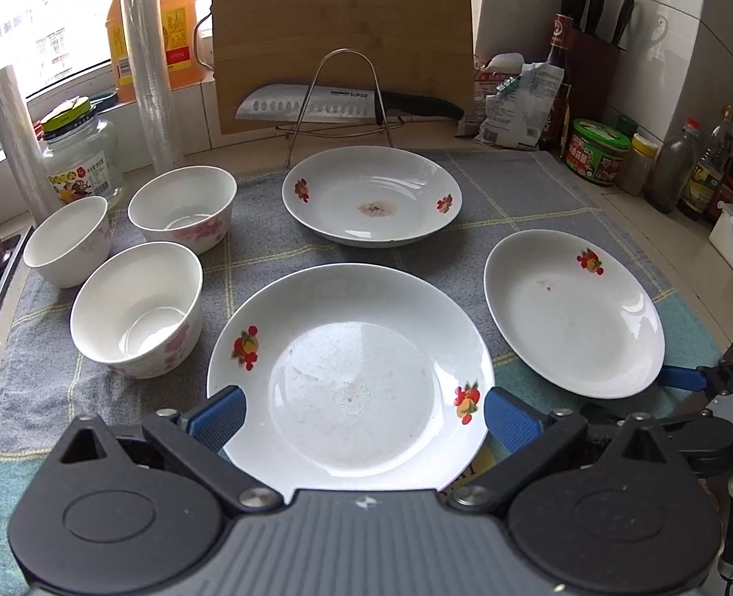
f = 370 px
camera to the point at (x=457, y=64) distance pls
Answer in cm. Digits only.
43
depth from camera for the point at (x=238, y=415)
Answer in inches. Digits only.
5
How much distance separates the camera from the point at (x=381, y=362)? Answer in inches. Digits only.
10
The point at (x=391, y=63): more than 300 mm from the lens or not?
yep
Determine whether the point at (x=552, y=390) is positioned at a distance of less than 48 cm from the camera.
yep
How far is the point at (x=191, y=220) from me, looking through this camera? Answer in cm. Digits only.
34
